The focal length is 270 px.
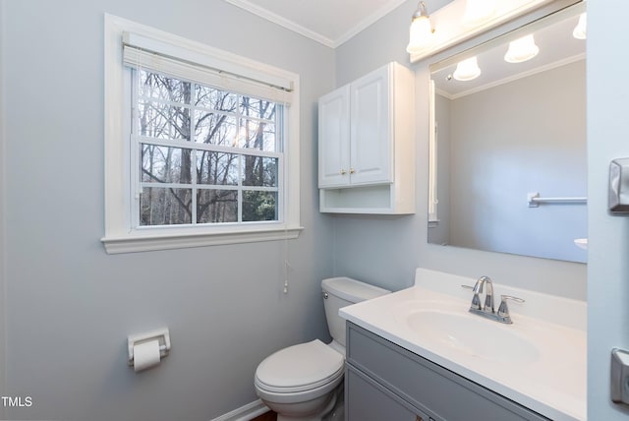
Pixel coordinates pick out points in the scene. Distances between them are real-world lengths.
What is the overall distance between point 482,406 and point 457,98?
126 cm

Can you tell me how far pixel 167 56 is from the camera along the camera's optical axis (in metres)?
1.36

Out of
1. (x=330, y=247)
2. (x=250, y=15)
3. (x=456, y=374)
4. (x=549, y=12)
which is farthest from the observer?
(x=330, y=247)

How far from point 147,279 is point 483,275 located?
5.25 ft

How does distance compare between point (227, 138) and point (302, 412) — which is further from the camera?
point (227, 138)

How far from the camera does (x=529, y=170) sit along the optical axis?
1097 mm

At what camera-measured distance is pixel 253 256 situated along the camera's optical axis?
1656 mm

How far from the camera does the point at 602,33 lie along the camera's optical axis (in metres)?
0.42

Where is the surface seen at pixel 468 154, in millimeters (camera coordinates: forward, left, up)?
(1307, -744, 269)

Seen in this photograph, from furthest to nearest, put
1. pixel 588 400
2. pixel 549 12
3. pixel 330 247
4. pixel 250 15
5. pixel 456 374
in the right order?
pixel 330 247 > pixel 250 15 > pixel 549 12 > pixel 456 374 > pixel 588 400

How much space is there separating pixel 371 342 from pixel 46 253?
1.38 m

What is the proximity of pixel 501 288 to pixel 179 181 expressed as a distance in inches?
64.7

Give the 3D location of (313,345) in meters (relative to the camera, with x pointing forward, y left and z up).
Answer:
(1.59, 0.01, -0.80)

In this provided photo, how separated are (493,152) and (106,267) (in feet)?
6.03

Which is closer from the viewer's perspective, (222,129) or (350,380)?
(350,380)

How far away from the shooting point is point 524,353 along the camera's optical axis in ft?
3.06

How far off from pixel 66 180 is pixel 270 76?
1.18 metres

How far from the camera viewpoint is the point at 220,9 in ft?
5.00

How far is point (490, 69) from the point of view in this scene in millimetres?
1212

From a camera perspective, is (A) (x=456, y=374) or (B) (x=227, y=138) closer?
(A) (x=456, y=374)

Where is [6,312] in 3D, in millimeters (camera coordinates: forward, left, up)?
(1063, 1213, -400)

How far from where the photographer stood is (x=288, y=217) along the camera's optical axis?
70.5 inches

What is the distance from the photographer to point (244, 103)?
167cm
